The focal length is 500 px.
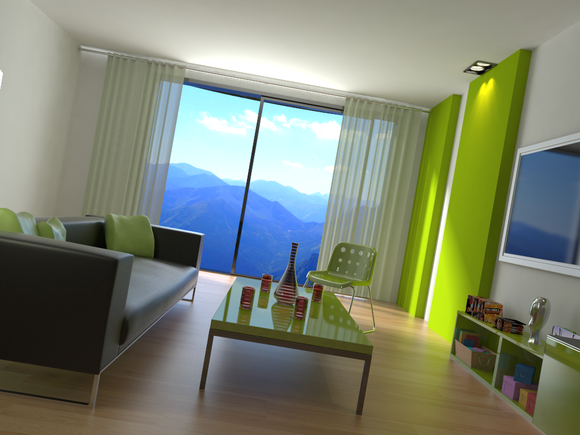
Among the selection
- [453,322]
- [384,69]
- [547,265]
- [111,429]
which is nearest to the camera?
[111,429]

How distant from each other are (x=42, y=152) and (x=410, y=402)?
5133mm

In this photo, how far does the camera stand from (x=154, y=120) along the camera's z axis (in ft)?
21.4

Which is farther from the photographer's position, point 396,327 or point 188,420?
point 396,327

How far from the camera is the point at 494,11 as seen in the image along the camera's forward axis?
3.66 meters

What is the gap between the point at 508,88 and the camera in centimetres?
435

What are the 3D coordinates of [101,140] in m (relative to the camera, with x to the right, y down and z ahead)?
(-2.43, -1.00, 6.48)

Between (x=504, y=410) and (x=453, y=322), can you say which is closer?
(x=504, y=410)

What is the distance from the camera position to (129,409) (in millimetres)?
2089

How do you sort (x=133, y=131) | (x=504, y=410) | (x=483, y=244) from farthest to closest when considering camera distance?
(x=133, y=131)
(x=483, y=244)
(x=504, y=410)

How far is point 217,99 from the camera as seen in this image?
12.7 m

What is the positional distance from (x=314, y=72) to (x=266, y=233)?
7305mm

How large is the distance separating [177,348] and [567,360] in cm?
209

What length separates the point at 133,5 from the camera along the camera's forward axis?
4.78 meters

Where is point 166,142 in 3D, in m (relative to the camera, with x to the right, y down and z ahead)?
(-1.60, -0.97, 6.51)

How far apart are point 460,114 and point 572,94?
2.27 metres

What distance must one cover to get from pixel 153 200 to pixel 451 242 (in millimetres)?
3706

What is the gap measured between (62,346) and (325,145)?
11.2m

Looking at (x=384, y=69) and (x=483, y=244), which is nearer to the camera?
(x=483, y=244)

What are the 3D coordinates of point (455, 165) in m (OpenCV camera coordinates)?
(1.76, -0.56, 5.35)

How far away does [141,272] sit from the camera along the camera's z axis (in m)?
3.36

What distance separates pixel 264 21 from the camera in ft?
15.2

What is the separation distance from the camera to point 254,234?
1287cm
